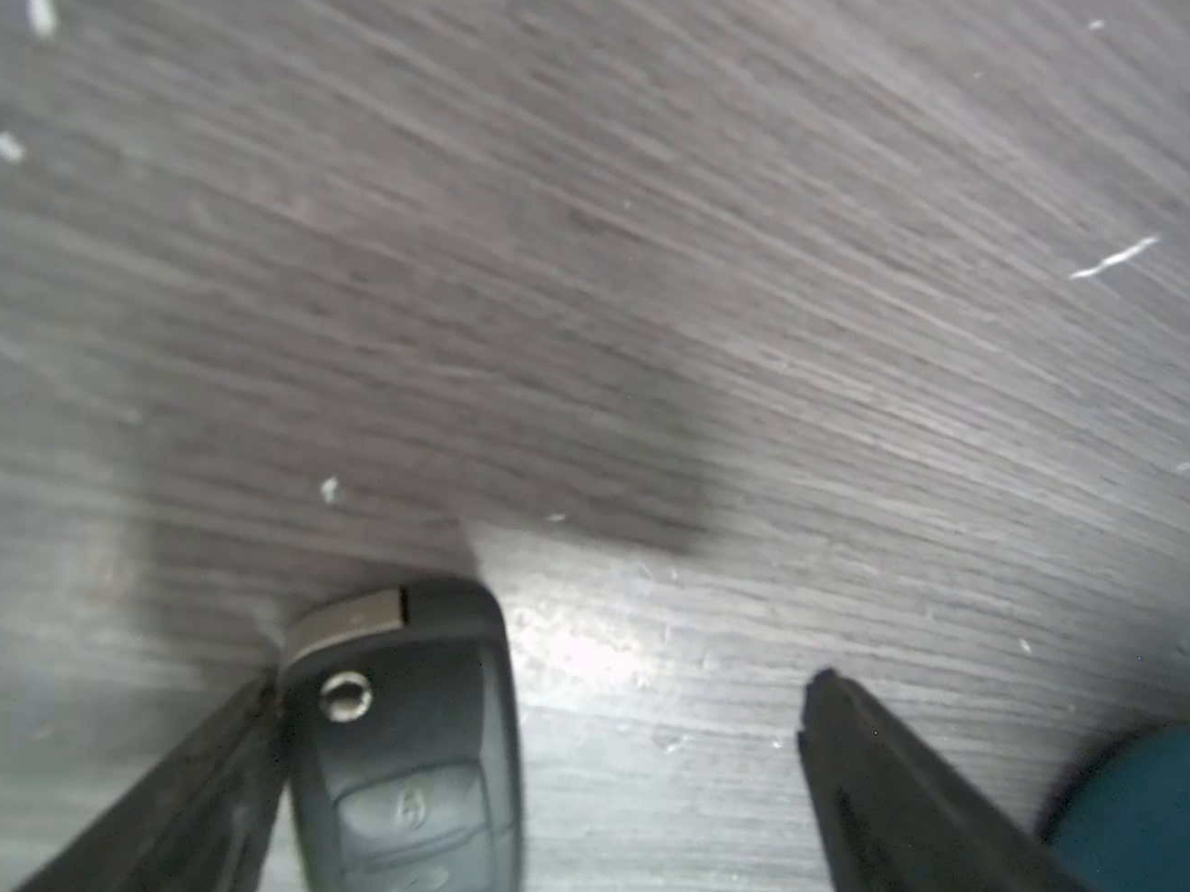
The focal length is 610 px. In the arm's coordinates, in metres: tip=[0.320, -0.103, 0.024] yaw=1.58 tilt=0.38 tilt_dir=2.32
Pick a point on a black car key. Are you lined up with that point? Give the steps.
Black car key: pixel (396, 681)
Where the gripper would land: (516, 674)
Gap right in the image ≈ -0.021 m
Gap up in the image ≈ 0.013 m
Image right, in the arm's axes = (cos(yaw), sin(yaw)) = (cos(1.58), sin(1.58)) = (-0.009, 1.000)
Image up, in the arm's axes = (-sin(yaw), cos(yaw)) = (-1.000, -0.009)
Move = gap right * image right + gap up * image up = -0.021 * (-0.009, 1.000) + 0.013 * (-1.000, -0.009) = (-0.013, -0.021) m
New position = tip + move = (0.320, -0.103) + (-0.013, -0.021) = (0.307, -0.124) m
Distance to move = sqrt((-0.013)^2 + (-0.021)^2) = 0.025 m
Lined up (within 0.02 m)? 0.025 >= 0.02, so no
